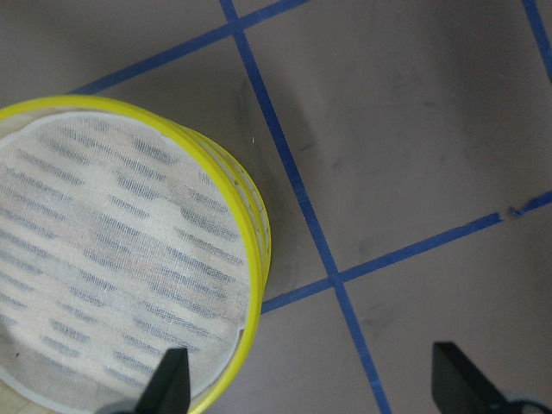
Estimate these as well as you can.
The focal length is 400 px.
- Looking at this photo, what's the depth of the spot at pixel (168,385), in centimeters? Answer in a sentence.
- The estimated depth of the spot at pixel (168,385) from the camera is 11.8 centimeters.
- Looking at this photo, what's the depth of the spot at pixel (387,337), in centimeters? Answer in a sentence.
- The estimated depth of the spot at pixel (387,337) from the camera is 36.2 centimeters.
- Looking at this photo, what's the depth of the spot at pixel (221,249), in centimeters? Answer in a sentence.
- The estimated depth of the spot at pixel (221,249) from the camera is 26.6 centimeters.
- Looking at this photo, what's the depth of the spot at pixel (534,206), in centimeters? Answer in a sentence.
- The estimated depth of the spot at pixel (534,206) from the camera is 35.0 centimeters.
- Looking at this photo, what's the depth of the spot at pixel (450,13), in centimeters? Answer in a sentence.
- The estimated depth of the spot at pixel (450,13) from the camera is 33.7 centimeters.
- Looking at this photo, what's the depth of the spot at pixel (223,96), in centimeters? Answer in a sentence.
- The estimated depth of the spot at pixel (223,96) from the camera is 34.6 centimeters.
